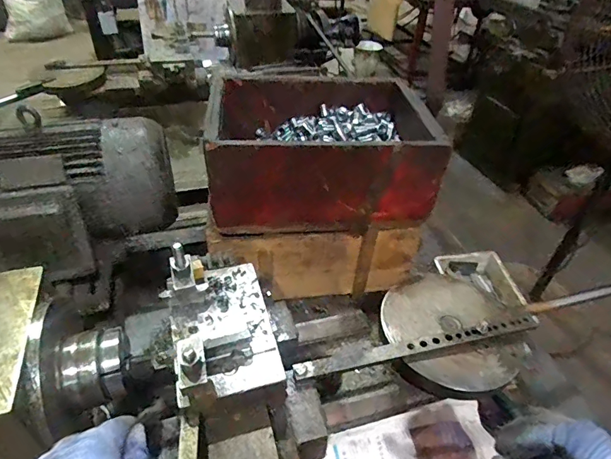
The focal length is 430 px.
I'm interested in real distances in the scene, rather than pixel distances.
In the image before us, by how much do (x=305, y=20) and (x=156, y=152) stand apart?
793mm

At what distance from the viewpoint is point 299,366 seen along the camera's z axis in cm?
51.1

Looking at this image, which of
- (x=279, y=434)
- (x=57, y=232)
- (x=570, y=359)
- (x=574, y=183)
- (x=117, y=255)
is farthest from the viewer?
(x=574, y=183)

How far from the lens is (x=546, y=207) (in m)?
2.30

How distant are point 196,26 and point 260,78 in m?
2.21

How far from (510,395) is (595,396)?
3.761 ft

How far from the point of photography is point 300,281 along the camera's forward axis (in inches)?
29.91

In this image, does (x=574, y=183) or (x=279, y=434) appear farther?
(x=574, y=183)

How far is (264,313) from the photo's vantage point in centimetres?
51.6

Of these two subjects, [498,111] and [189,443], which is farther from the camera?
[498,111]

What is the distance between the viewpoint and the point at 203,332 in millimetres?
493

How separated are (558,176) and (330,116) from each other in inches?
77.56

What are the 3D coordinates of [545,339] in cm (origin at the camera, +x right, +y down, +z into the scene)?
(93.3, 42.7, 165.8)

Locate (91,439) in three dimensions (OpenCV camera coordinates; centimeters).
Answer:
(-15.5, 15.2, 30.9)

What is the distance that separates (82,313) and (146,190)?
0.21 metres

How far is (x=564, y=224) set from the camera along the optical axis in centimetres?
227.4

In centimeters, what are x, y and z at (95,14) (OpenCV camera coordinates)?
(-117.3, -119.8, 238.0)

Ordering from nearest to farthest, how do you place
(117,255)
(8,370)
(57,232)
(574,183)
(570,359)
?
(8,370) < (57,232) < (117,255) < (570,359) < (574,183)

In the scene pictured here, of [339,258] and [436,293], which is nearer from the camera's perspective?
[436,293]

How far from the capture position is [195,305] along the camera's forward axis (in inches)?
20.20

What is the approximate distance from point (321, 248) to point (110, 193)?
0.34 metres

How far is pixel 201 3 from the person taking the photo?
2.53 meters

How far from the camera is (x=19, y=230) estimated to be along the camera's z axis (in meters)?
0.56
